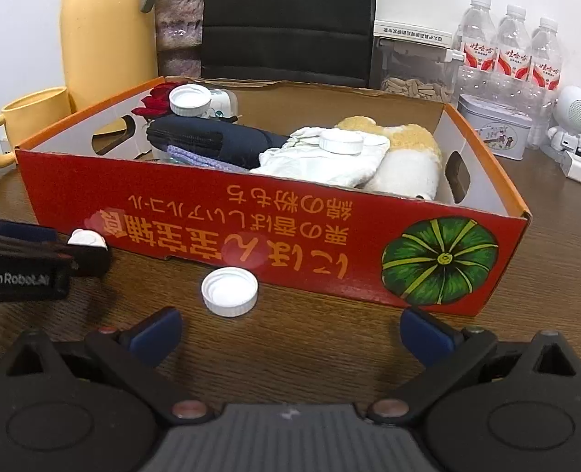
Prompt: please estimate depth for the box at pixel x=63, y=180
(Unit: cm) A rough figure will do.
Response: Approximately 19 cm.

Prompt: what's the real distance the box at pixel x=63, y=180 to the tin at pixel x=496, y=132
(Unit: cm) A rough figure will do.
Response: About 48 cm.

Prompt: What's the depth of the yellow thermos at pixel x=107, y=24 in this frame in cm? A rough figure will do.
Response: I'd estimate 32 cm.

